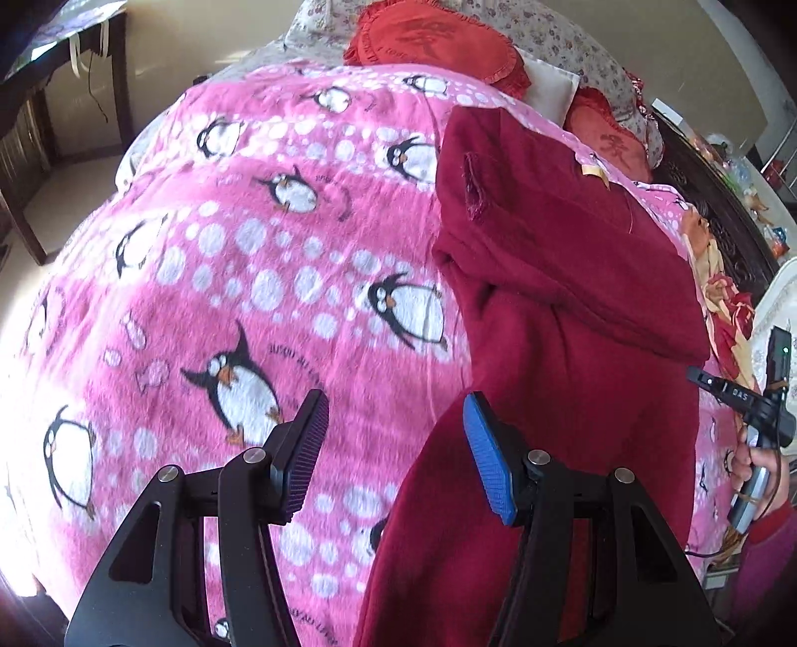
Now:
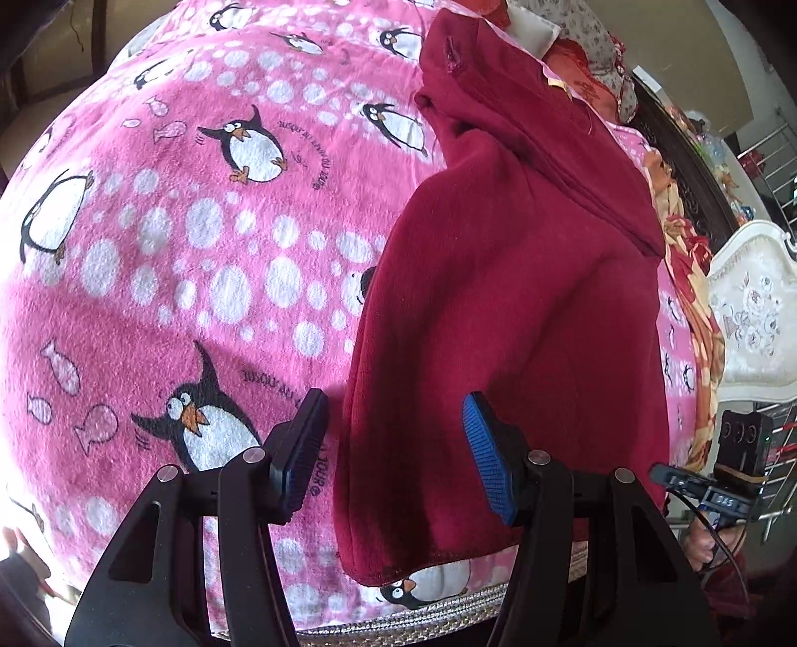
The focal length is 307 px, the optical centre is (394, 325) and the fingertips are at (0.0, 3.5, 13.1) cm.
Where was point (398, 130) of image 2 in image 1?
[412, 318]
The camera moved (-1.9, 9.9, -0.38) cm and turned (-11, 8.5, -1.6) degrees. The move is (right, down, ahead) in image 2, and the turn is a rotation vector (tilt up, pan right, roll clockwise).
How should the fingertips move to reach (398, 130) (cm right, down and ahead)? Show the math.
Match in image 1: (412, 318)
Lens distortion: too large to triangulate
Depth ~ 18.8 cm
Right of the camera ~ 0.3 cm
Down from the camera ~ -14.0 cm
From the fingertips = (right, down, depth) - fingertips = (0.3, -14.0, 18.8) - (0.0, 3.5, 13.1) = (0.3, -17.5, 5.7) cm
Would the fingertips close on that exact spot? no
